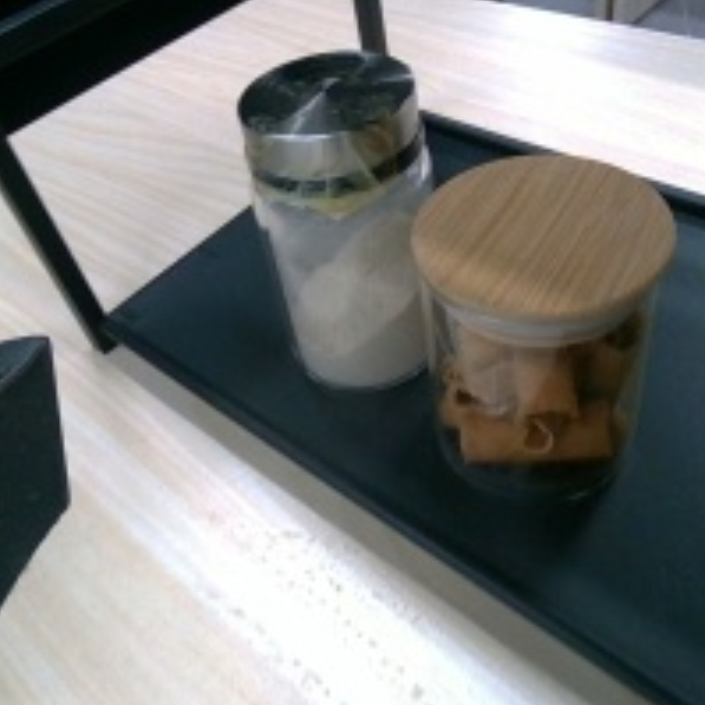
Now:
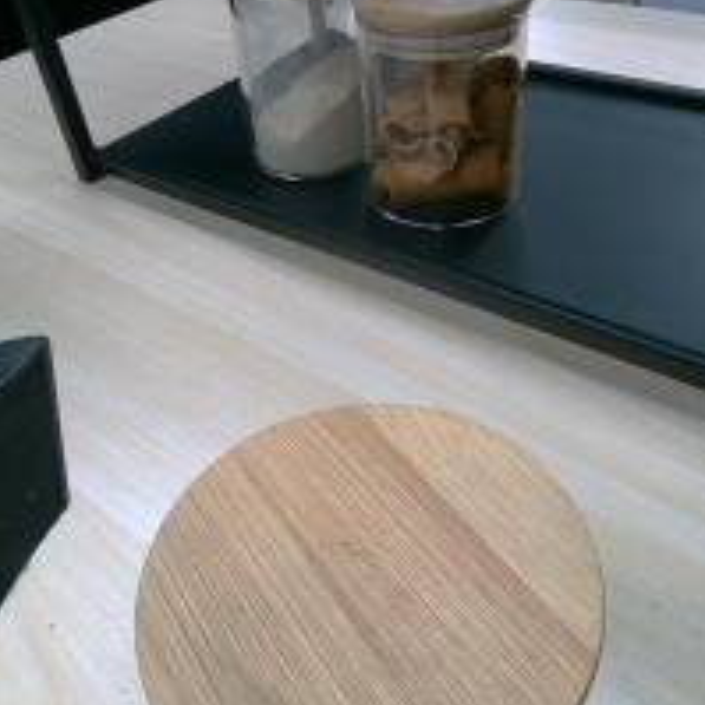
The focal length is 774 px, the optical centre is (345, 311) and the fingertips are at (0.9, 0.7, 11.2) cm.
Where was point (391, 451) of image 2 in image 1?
out of view
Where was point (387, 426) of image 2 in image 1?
out of view
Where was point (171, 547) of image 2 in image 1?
out of view
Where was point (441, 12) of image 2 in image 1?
[526, 296]
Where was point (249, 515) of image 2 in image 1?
out of view
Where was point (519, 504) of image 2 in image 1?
out of view
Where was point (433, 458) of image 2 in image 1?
out of view
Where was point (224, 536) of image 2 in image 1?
out of view
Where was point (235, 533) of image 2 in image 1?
out of view
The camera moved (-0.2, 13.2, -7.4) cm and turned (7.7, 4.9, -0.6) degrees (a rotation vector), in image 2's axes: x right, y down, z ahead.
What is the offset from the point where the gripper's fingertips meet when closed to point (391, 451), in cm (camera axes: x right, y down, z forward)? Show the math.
Match in image 1: out of view, so can't triangulate
Estimated depth ≈ 13.1 cm
Right of the camera = (x - centre x) · depth / focal length = (391 - 345) · 13.1 / 774 = 0.8 cm
Down from the camera = (y - centre y) · depth / focal length = (451 - 311) · 13.1 / 774 = 2.4 cm
Offset = (right, down, depth) - fingertips = (0.8, 2.4, 13.1) - (0.9, 0.7, 11.2) = (-0.1, 1.7, 1.9) cm
Between the fingers? no
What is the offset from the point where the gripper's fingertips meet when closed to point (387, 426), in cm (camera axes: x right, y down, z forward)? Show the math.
Match in image 1: out of view, so can't triangulate
Estimated depth ≈ 13.5 cm
Right of the camera = (x - centre x) · depth / focal length = (387 - 345) · 13.5 / 774 = 0.7 cm
Down from the camera = (y - centre y) · depth / focal length = (426 - 311) · 13.5 / 774 = 2.0 cm
Offset = (right, down, depth) - fingertips = (0.7, 2.0, 13.5) - (0.9, 0.7, 11.2) = (-0.2, 1.3, 2.3) cm
Between the fingers? no
